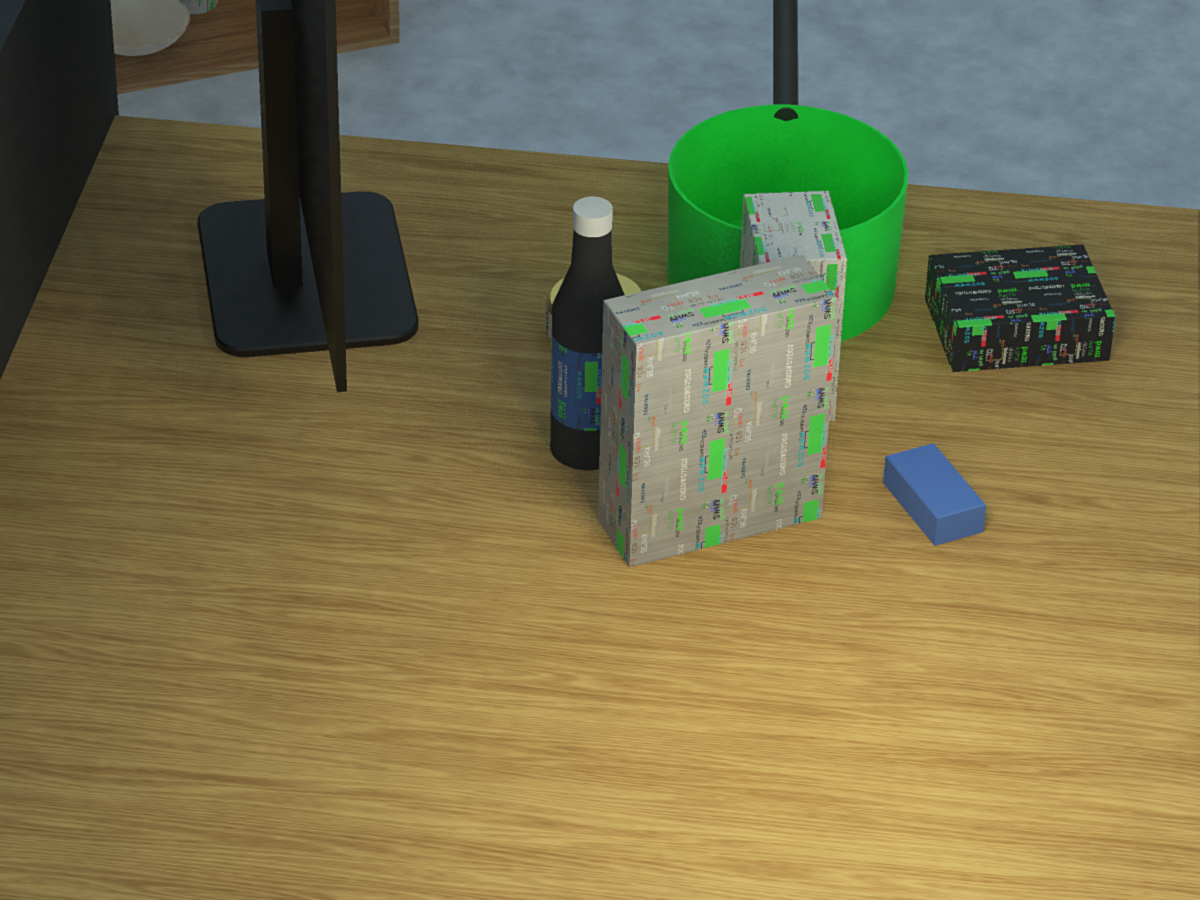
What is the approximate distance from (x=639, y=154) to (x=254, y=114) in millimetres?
509

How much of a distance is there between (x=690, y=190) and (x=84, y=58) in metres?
0.538

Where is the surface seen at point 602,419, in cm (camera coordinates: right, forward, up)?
(0.2, 276.1, 2.3)

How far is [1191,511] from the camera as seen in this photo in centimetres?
285.0

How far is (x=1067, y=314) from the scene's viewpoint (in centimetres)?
297.7

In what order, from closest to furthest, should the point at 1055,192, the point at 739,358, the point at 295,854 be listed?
the point at 295,854 → the point at 739,358 → the point at 1055,192

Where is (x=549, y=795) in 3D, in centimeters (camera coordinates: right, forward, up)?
(-3.6, 258.0, -24.6)

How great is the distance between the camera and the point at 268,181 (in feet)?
9.783

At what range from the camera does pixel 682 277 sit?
119.18 inches

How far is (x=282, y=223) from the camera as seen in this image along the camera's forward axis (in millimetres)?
3009

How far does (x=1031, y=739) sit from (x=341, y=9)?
251.3 cm

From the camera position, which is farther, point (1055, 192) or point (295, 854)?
point (1055, 192)

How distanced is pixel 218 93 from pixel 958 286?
6.458 feet

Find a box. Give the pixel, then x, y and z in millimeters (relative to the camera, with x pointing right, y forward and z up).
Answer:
(715,408), at (87, 2720, 31)

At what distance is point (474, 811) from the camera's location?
2.565 meters

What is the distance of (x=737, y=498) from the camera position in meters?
2.784

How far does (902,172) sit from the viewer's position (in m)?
3.028

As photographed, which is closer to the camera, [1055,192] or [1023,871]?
[1023,871]
